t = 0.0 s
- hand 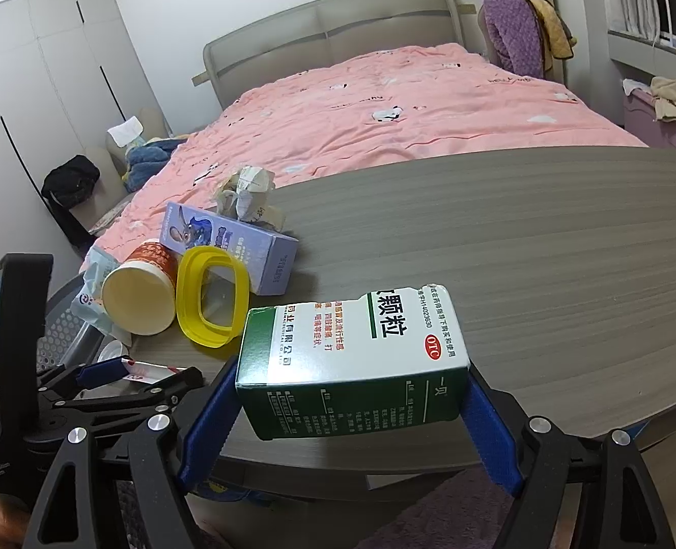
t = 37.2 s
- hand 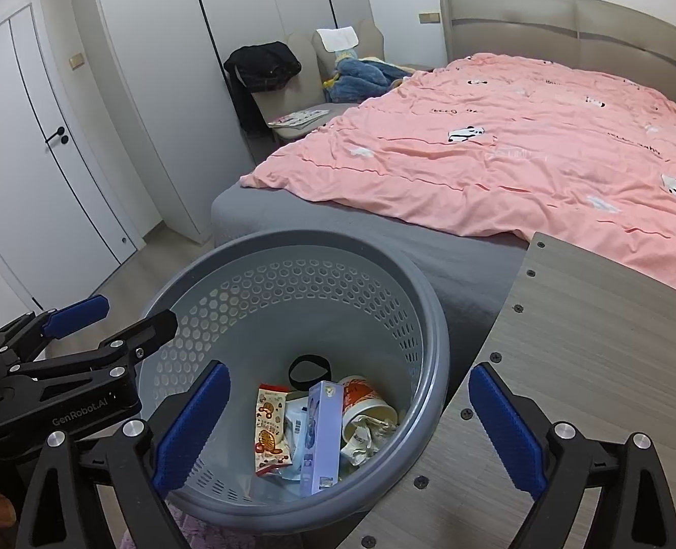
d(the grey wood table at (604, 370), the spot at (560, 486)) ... 0.175 metres
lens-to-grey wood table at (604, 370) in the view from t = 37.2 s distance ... 0.151 metres
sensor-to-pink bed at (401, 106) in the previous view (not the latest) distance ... 0.798 metres
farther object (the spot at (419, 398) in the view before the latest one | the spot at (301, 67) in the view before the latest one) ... the spot at (301, 67) in the view before the latest one
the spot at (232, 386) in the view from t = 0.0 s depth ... 0.099 metres
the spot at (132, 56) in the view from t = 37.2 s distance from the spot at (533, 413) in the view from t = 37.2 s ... 1.666 metres
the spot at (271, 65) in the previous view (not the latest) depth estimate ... 1.855 metres
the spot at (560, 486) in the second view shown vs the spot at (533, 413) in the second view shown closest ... the spot at (560, 486) in the second view shown
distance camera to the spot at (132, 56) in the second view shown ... 0.918 metres
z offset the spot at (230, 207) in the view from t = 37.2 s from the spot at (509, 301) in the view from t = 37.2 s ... 0.569 metres
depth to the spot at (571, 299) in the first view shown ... 0.155 metres
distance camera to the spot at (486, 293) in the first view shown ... 0.182 metres
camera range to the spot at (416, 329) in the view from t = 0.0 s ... 0.104 metres
